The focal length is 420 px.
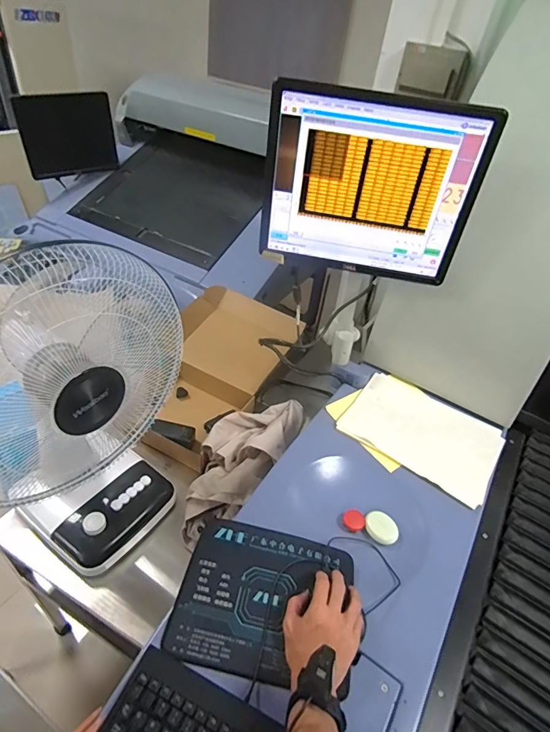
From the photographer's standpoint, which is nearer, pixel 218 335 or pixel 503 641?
pixel 503 641

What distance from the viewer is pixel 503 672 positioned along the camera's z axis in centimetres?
59.6

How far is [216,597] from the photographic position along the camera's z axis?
61.2 cm

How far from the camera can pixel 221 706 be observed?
50.0cm

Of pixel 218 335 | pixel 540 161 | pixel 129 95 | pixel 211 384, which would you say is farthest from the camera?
pixel 129 95

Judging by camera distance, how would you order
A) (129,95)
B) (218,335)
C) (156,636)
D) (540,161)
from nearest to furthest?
1. (156,636)
2. (540,161)
3. (218,335)
4. (129,95)

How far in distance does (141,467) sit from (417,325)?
29.17 inches

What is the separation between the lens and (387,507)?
772 mm

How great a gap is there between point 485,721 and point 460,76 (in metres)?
1.66

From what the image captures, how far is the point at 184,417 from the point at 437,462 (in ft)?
2.40

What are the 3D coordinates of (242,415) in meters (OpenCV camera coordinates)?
(-0.087, 0.133, 1.105)

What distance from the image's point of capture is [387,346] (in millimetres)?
1010

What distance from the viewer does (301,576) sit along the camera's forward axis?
64.8 cm

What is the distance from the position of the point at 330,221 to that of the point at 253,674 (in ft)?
2.41

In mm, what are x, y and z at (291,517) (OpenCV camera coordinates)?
(30, 266, 732)

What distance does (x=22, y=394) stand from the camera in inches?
27.36

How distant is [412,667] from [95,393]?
626 mm

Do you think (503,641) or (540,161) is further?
(540,161)

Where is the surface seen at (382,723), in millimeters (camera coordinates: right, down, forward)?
(135, 452, 526)

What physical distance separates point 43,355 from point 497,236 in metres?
0.90

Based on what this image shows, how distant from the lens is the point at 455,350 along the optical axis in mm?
945

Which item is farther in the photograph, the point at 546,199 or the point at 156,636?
the point at 546,199

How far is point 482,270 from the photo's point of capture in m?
0.87
